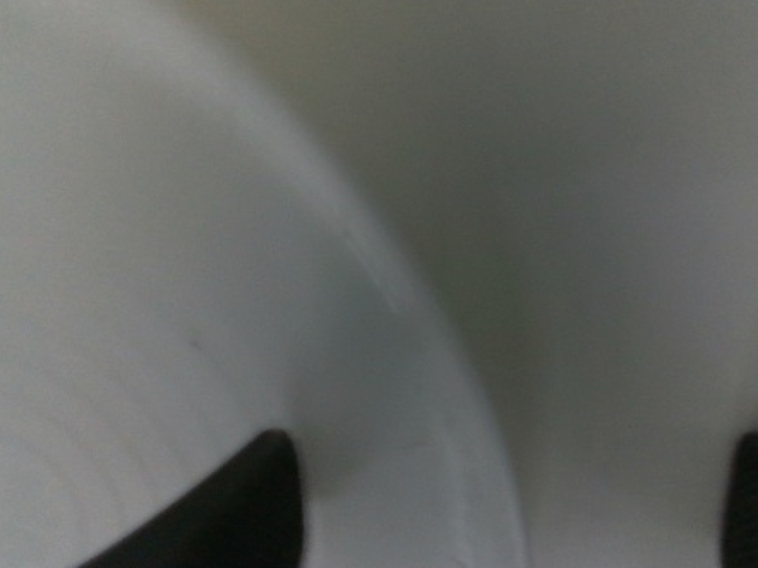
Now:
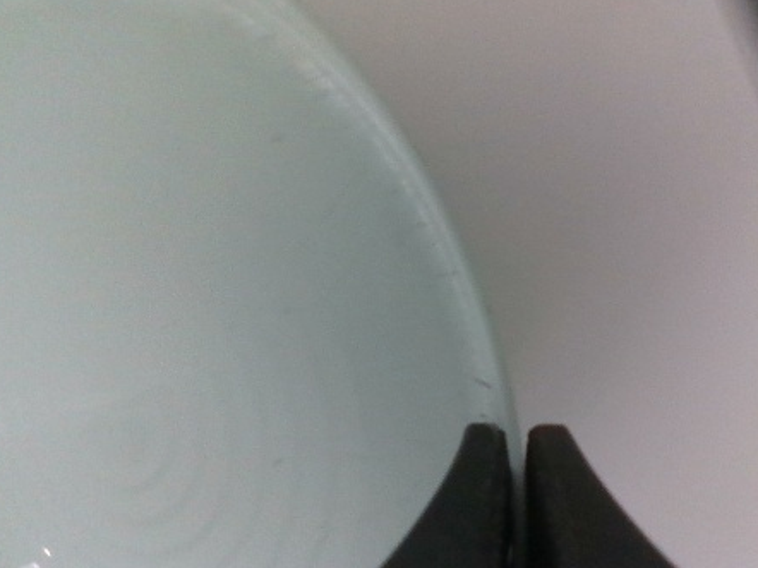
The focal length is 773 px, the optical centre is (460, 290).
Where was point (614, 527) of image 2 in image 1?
on the gripper
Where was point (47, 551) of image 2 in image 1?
out of view
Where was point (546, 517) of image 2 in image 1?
on the gripper
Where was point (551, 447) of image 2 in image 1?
on the gripper
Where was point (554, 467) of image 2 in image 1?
on the gripper
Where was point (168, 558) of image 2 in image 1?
out of view
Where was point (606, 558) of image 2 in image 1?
on the gripper
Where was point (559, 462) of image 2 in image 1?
on the gripper
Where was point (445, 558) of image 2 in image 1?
on the gripper
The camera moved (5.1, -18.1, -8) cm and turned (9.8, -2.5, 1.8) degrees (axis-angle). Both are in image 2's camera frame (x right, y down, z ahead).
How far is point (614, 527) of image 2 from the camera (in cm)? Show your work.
Match in image 1: it moves with the camera, so can't triangulate
Depth ≈ 8.7 cm
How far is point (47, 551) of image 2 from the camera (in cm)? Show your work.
Match in image 1: out of view, so can't triangulate
Depth ≈ 16.2 cm
